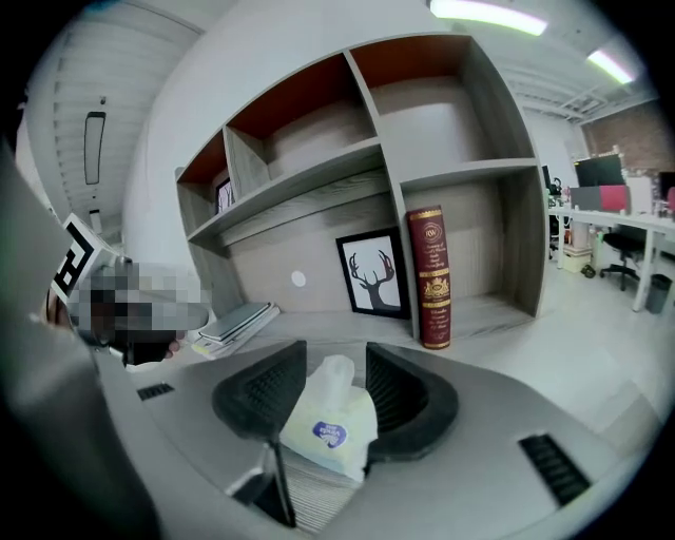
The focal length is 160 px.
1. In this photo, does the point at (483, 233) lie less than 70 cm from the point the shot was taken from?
yes
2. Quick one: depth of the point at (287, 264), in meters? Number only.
0.462
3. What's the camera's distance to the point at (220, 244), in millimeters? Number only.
516
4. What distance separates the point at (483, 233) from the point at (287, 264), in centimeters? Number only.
51.6
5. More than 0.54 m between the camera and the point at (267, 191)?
no
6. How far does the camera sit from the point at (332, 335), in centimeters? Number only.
34.5
